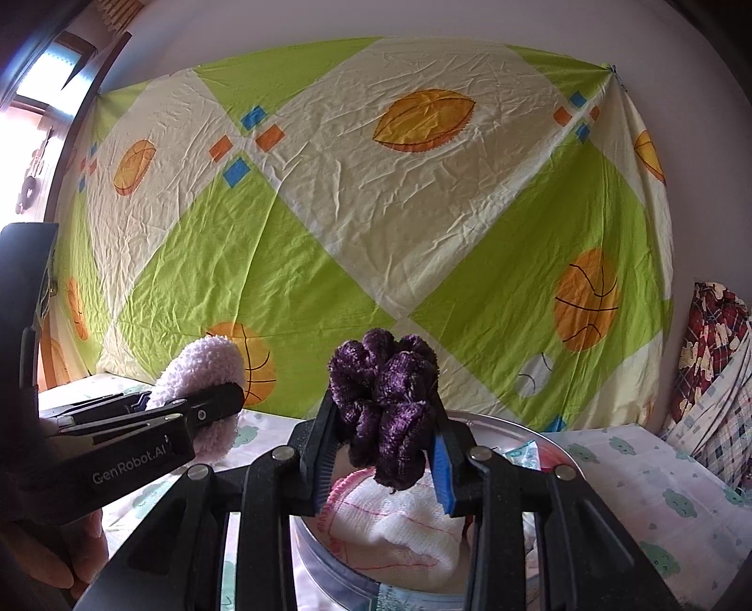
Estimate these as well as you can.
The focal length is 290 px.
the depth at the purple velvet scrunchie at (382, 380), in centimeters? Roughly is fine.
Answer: 11 cm.
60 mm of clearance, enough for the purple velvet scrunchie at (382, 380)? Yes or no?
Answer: Yes.
